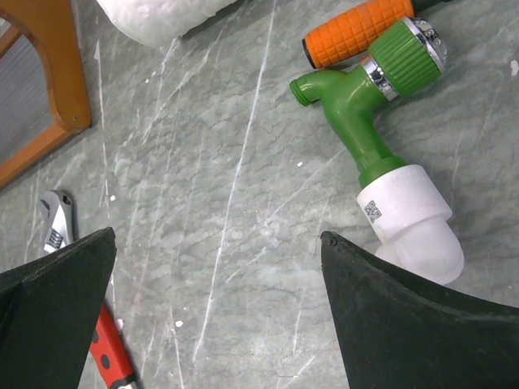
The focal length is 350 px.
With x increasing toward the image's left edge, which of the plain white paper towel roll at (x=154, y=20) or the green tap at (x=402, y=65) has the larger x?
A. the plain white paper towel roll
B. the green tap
A
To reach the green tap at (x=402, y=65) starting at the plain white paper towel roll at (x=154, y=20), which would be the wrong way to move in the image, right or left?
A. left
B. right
A
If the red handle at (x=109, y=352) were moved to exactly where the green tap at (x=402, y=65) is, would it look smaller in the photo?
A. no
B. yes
A
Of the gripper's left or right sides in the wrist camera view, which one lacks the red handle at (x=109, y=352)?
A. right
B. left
A
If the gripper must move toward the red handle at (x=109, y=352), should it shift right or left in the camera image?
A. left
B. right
A
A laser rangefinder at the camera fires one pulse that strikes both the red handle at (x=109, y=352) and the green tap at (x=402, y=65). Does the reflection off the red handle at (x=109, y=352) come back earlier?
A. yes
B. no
B
